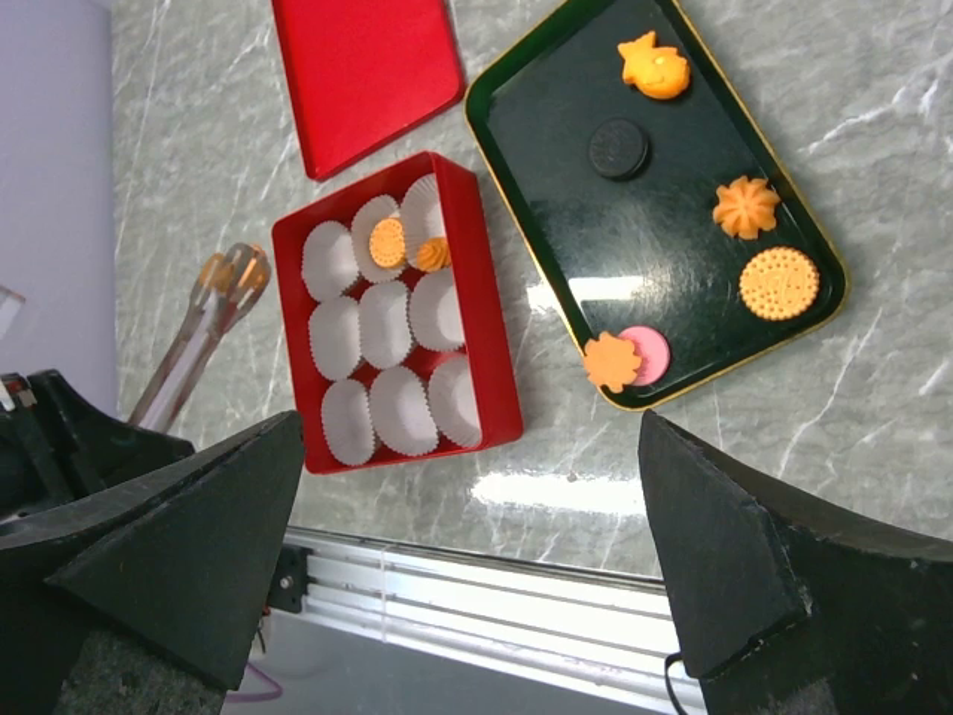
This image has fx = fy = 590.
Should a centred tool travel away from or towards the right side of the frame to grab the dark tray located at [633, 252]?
towards

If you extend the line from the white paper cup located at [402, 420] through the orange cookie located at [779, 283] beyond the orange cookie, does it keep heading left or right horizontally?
right

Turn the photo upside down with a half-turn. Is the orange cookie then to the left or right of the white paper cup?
left

